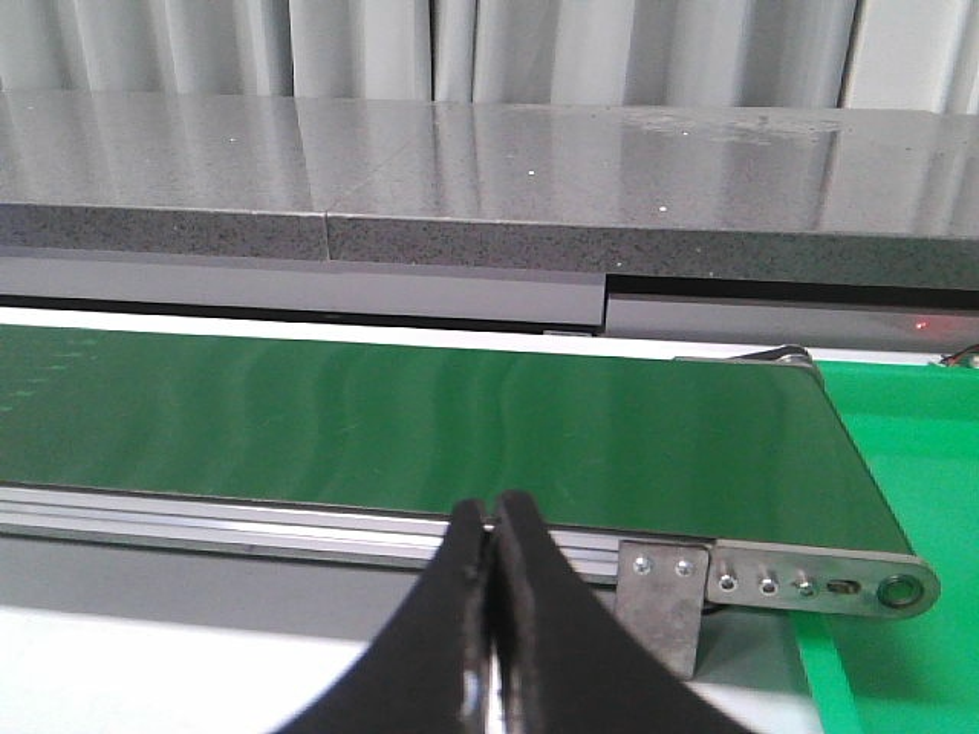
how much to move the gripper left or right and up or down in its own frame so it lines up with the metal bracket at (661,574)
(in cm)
right by 6.5, then down by 11.5
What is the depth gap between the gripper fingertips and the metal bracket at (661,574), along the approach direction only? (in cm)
14.8
